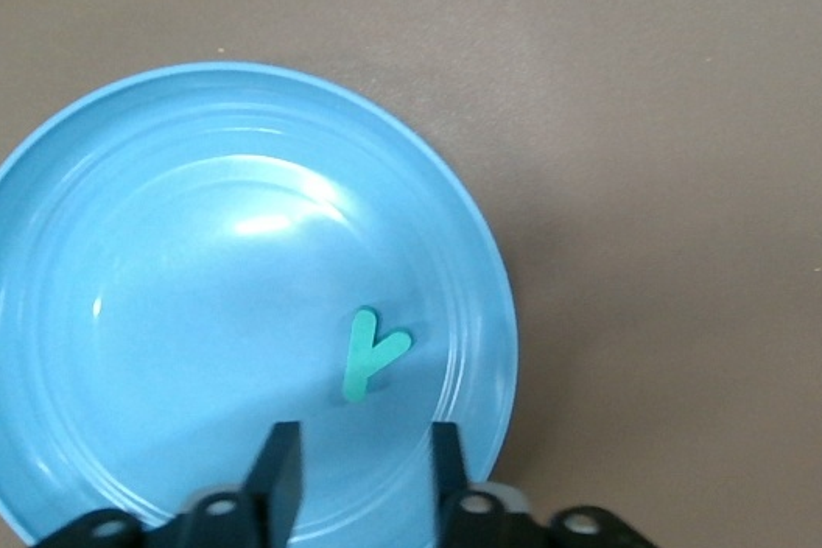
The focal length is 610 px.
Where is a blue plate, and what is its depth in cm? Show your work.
Pixel: (173, 260)
Opposite edges: (199, 486), (286, 70)
Size in pixels = √((286 - 199)² + (486 - 70)²) = 425 px
Actual size ≈ 15.7 cm
Depth = focal length · actual size / size in pixels = 610 · 15.7 / 425 = 22.5 cm
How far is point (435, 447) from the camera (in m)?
0.144
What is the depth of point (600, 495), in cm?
23.3
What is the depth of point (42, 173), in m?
0.211
